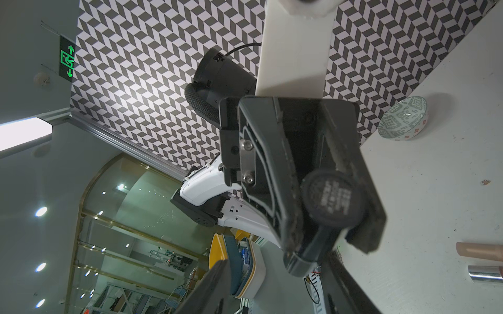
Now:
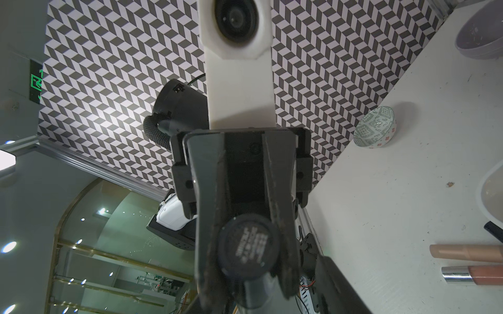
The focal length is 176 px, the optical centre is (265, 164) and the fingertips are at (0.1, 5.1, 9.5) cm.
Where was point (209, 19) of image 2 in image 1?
out of view
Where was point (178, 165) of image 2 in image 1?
[225, 129]
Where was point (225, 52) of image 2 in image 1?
[293, 7]
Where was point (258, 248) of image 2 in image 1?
[342, 201]
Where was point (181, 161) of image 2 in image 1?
[228, 126]
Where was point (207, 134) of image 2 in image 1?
[261, 97]
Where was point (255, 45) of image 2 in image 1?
[325, 0]
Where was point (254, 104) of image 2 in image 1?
[305, 73]
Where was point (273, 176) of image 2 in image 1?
[342, 140]
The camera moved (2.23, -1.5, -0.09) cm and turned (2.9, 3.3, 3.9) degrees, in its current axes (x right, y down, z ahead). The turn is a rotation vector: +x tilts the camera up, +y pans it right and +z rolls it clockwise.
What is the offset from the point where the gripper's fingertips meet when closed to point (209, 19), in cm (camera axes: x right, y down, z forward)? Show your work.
Same point in image 1: out of view, so can't triangulate
Estimated depth ≈ 8.8 cm
Right of the camera ≈ -2.8 cm
Down from the camera ≈ -6.8 cm
Offset = (right, down, depth) - fingertips = (-2.8, -6.8, 8.8) - (0.1, 5.1, 9.5) = (-2.9, -11.9, -0.7) cm
Between the fingers? no
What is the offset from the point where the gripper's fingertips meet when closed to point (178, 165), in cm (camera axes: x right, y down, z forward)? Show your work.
Same point in image 1: (225, 129)
Lens distortion: small
Corrected for the turn = (225, 129) rotated by (-2.9, -3.3, -3.9) degrees = (213, 141)
Parallax in x = 213 - 178 = 35 px
Pixels from centre = 213 - 265 = -52 px
Depth = (focal length × move right - pixels from centre × move ahead) / parallax = (176 × 2.23 - (-52) × (-0.09)) / 35 = (392.48 - 4.68) / 35 = 387.8 / 35 = 11.1 cm
Right of the camera = (x - centre x) × depth / focal length = (178 - 265) × 11.1 / 176 = -5.5 cm
Down from the camera = (y - centre y) × depth / focal length = (165 - 164) × 11.1 / 176 = 0.1 cm
Offset = (right, down, depth) - fingertips = (-5.5, 0.1, 11.1) - (0.1, 5.1, 9.5) = (-5.6, -5.0, 1.6) cm
Between the fingers? no
